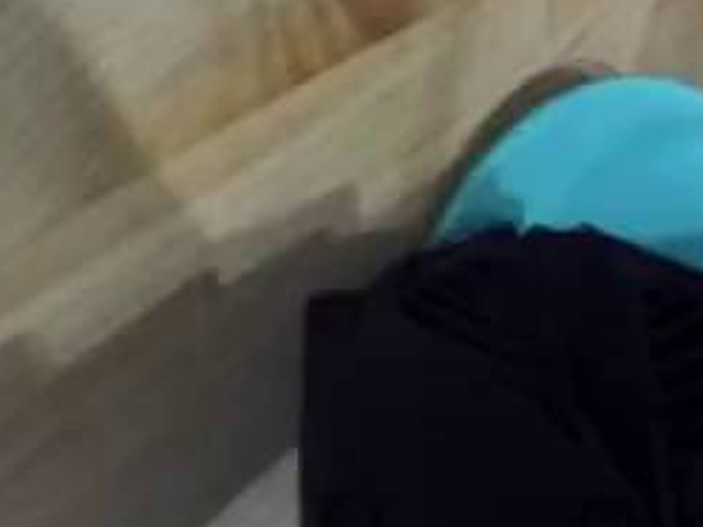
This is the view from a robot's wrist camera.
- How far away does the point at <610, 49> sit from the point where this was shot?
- ~23.2 cm
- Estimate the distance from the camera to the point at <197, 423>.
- ~16.8 cm
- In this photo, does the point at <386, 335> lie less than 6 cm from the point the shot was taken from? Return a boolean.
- false
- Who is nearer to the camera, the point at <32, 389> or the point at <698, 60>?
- the point at <32, 389>
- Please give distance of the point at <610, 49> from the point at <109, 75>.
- ~13.6 cm
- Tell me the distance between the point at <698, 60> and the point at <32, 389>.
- ~20.3 cm
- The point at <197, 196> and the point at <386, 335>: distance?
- ~3.5 cm
